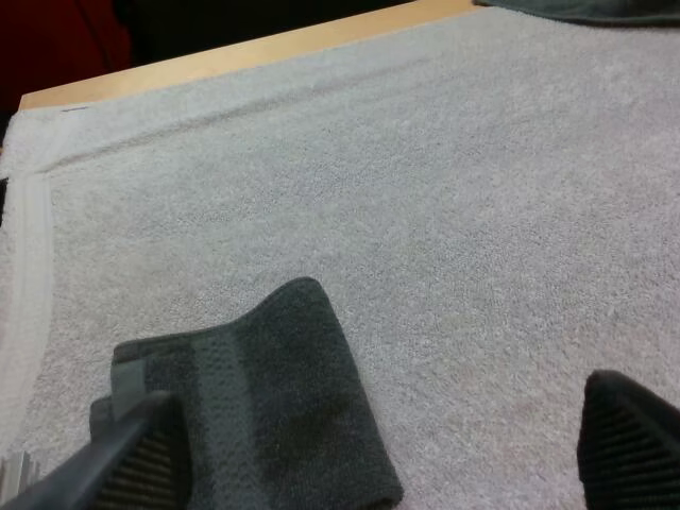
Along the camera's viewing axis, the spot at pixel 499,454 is 27.1 cm out.
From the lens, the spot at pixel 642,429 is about 7.9 cm away.
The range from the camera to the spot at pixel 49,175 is 45.4 cm.
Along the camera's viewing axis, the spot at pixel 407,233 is 36.7 cm out.
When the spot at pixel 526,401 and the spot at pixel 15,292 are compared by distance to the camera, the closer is the spot at pixel 526,401.
